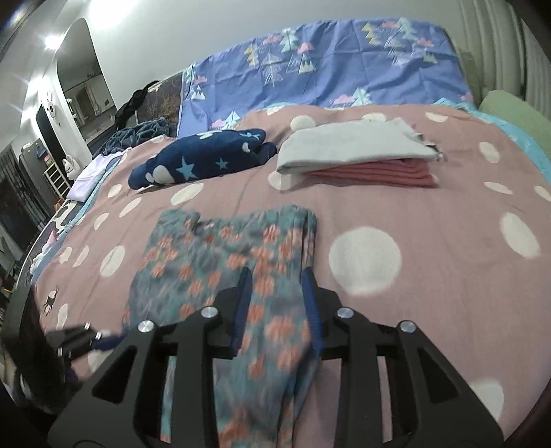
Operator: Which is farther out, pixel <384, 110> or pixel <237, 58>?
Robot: Pixel <237, 58> sits farther back.
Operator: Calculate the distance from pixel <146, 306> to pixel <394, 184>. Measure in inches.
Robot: Roughly 12.7 inches in a straight line.
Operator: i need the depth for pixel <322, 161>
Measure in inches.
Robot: Somewhere near 10.2 inches.
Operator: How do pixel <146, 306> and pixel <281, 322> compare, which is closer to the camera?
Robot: Pixel <281, 322> is in front.
